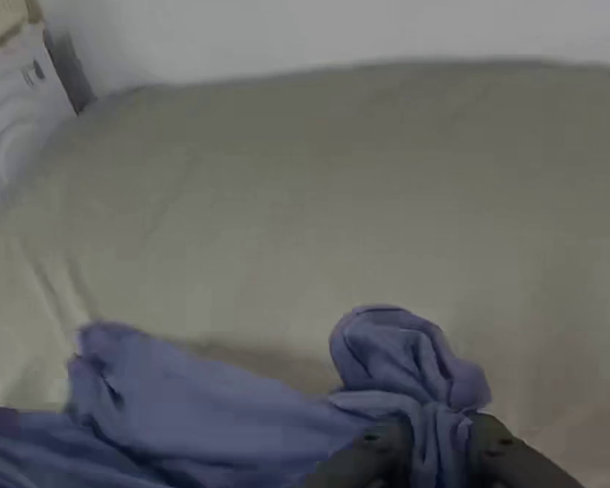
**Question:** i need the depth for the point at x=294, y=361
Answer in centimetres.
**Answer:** 38.5 centimetres.

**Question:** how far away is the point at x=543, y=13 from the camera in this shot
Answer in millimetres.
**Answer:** 689 millimetres.

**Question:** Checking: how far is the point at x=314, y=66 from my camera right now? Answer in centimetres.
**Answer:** 102.6 centimetres.

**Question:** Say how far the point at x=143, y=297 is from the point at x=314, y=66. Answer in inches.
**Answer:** 29.7 inches.

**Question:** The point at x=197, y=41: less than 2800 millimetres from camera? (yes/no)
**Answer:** Yes.

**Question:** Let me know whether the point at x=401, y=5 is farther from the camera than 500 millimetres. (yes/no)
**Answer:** Yes.

